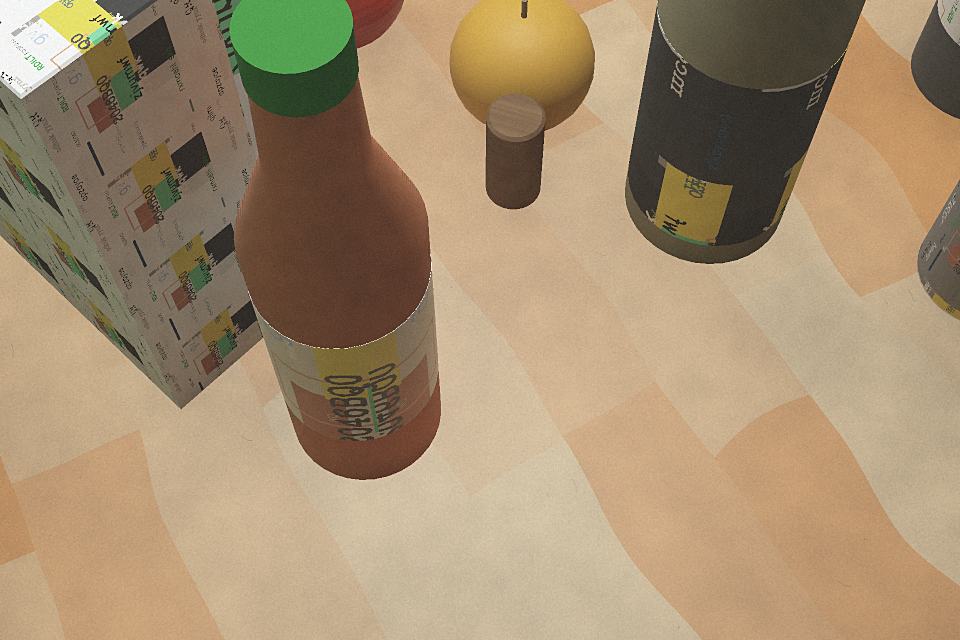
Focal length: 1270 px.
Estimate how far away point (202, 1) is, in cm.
36.4
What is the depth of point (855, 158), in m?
0.570
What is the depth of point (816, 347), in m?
0.526
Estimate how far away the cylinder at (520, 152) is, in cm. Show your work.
Actual span: about 2.3 cm
Edge pixels: (486, 152), (542, 152)
Span in the image = 542 - 486 = 56 px
Depth = focal length * actual span / span in the image = 1270 * 2.3 / 56 = 52.2 cm
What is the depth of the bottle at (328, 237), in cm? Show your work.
Actual span: about 5.8 cm
Edge pixels: (234, 244), (428, 231)
Span in the image = sqrt((428 - 234)^2 + (244 - 231)^2) = 194 px
Depth = focal length * actual span / span in the image = 1270 * 5.8 / 194 = 38.0 cm
